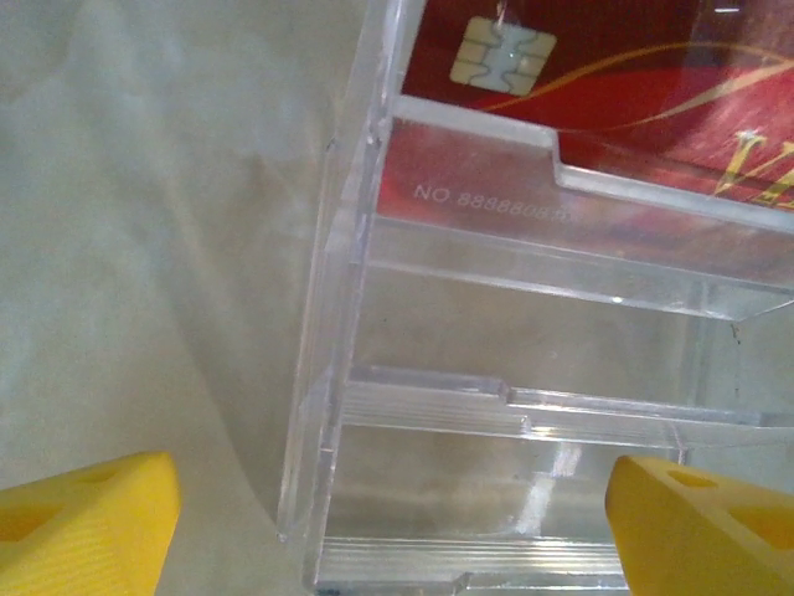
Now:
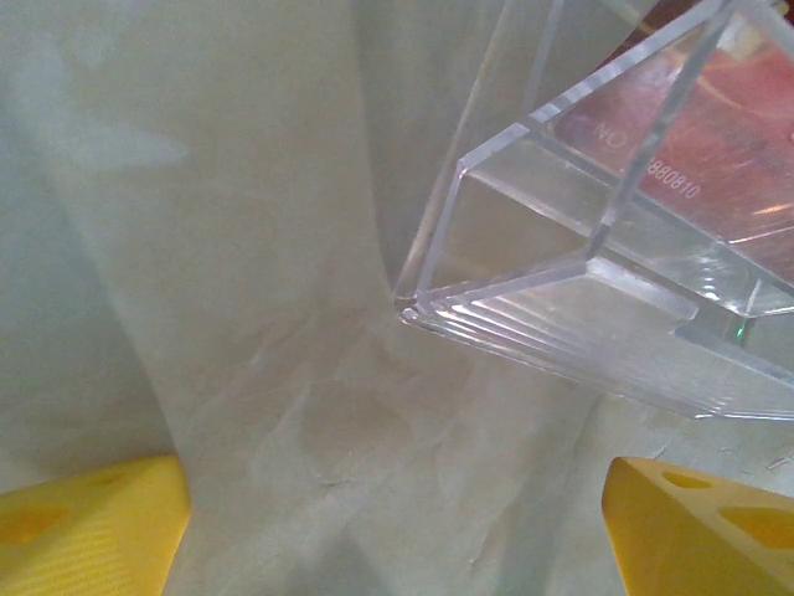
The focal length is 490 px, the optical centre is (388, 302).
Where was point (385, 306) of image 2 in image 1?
[281, 571]
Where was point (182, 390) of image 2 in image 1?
out of view
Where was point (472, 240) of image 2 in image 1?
[348, 492]
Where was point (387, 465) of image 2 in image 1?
out of view
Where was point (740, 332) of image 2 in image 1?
hidden
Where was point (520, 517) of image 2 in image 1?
out of view
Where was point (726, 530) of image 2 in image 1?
on the gripper
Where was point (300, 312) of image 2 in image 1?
out of view
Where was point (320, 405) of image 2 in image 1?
out of view
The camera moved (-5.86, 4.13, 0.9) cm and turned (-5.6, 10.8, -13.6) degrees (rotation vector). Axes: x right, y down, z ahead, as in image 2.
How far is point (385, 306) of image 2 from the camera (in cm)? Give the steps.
Same point in image 1: (281, 571)
Lens distortion: small
With the camera's turn undone = (281, 571) rotated by (5.6, -10.8, 13.6) degrees = (129, 485)
Parallax in x = 129 − 385 = -256 px
Pixels from centre = 129 − 388 = -259 px
Depth = (focal length × move right − pixels from centre × move ahead) ÷ parallax = (490 × (-5.86) − (-259) × 0.9) ÷ (-256) = (-2871.4 − (-233.1)) ÷ (-256) = -2638.3 ÷ (-256) = 10.3 cm
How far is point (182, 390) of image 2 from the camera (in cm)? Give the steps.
Same point in image 1: out of view, so can't triangulate
Depth ≈ 9.1 cm
